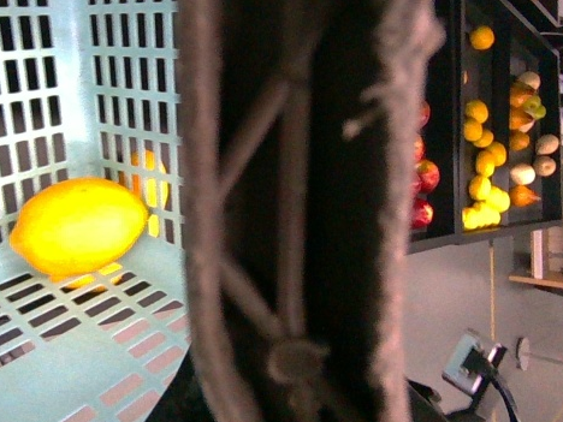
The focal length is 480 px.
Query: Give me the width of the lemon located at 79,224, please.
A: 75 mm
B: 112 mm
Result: A: 75 mm
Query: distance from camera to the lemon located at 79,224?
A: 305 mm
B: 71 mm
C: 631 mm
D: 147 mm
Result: A: 305 mm
